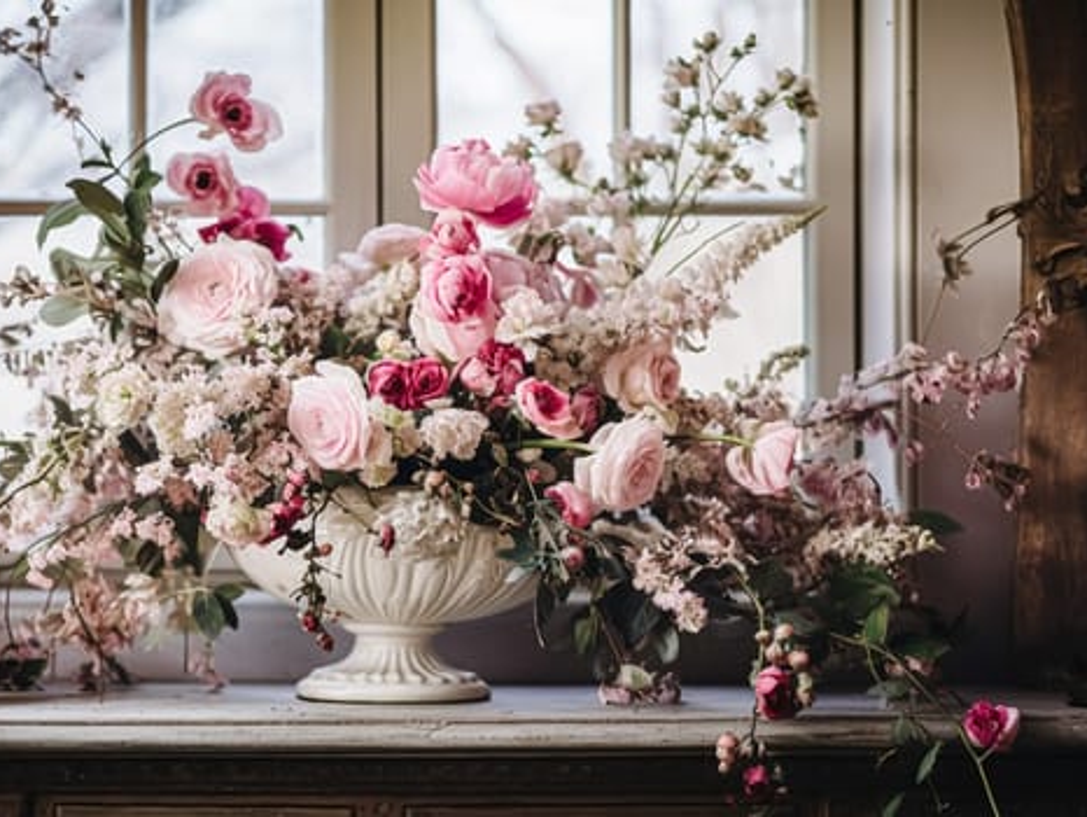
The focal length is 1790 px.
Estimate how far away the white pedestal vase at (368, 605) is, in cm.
192.1
